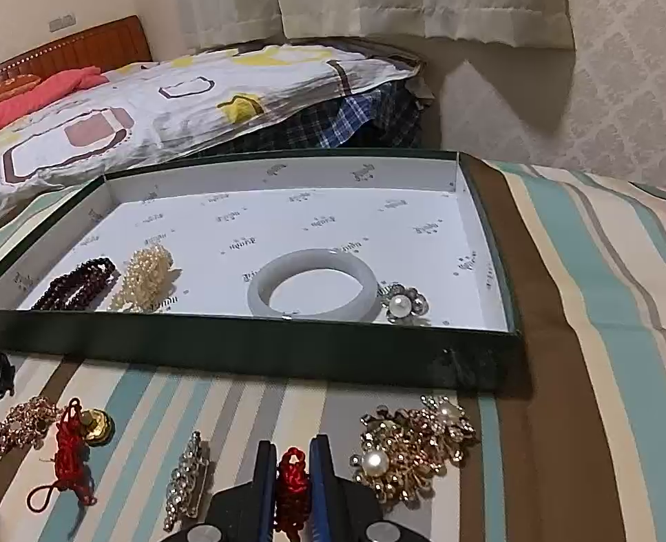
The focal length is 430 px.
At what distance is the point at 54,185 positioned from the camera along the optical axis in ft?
1.858

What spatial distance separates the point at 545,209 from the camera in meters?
0.303

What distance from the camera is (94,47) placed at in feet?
6.764

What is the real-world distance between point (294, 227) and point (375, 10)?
0.773m

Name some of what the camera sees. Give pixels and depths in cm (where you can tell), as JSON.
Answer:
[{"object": "small pearl flower brooch", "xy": [400, 305], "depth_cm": 20.1}, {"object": "pale jade bangle", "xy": [314, 292]}, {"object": "red knotted cord charm", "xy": [291, 492]}, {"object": "slim rhinestone brooch", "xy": [186, 488], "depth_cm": 13.1}, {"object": "gold bell", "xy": [96, 428], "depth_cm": 15.5}, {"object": "dark red beaded bracelet", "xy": [76, 285]}]

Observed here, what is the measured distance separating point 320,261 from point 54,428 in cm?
17.4

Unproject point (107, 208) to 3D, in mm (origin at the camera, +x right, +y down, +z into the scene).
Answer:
(-218, -69, 371)

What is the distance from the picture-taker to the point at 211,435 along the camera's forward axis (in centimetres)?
15.8

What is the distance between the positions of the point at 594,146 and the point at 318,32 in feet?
2.428

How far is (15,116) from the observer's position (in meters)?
1.535

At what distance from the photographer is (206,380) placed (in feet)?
0.602

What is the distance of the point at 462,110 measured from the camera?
91.1 centimetres

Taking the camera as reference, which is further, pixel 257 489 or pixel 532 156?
pixel 532 156

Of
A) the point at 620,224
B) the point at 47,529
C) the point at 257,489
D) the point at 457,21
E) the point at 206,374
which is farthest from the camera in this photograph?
the point at 457,21

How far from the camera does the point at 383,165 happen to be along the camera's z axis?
33.2cm

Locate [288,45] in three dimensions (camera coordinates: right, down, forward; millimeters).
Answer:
(-116, -699, 1158)

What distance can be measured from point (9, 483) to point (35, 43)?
283.3 centimetres

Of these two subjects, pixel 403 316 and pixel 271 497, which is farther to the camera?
pixel 403 316
